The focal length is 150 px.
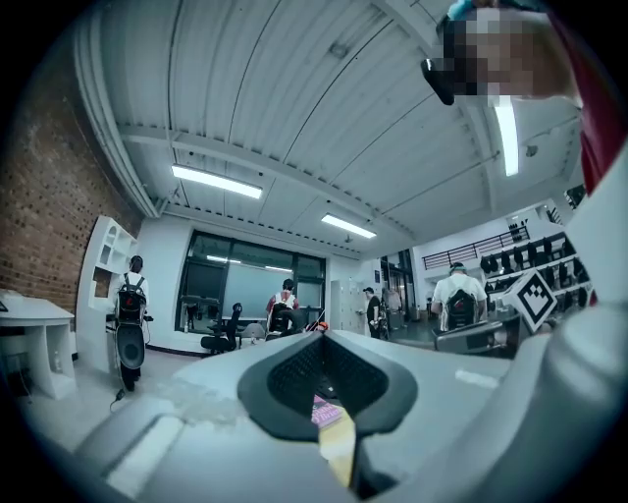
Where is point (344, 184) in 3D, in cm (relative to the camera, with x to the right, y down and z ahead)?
(39.8, -102.9, 199.7)

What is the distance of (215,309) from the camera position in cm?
265.1

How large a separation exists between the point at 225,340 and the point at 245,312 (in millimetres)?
972

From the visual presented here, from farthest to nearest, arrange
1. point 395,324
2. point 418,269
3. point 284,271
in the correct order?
point 418,269 > point 395,324 > point 284,271

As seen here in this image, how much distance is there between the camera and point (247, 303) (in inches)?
120.67

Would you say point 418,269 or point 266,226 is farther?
point 418,269

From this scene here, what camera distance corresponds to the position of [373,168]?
1686 millimetres

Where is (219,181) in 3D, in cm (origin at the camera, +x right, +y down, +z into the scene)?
(-116.5, -87.8, 145.6)

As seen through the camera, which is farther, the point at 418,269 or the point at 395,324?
the point at 418,269

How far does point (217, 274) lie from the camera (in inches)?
111.66

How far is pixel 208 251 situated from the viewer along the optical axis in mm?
2891

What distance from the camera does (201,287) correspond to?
261.5 cm

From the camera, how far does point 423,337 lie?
3.005 m

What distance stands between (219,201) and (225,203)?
0.383 feet

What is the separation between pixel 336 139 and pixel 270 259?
302.3cm

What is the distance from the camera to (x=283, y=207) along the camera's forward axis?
8.551ft

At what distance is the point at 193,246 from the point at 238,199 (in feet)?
5.278

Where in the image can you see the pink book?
(327, 412)
